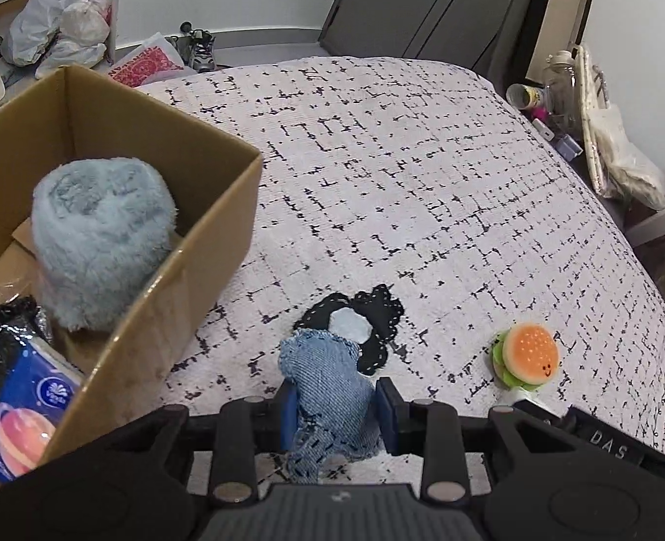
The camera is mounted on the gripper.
Seen from the camera, point <46, 400> lies at a depth of 0.113 meters.
From point <510, 529> to point <259, 215> it is 0.246 meters.
The estimated depth of point <120, 296> from the camera is 0.150 meters.
The camera depth at point <510, 529> is 0.043 meters.
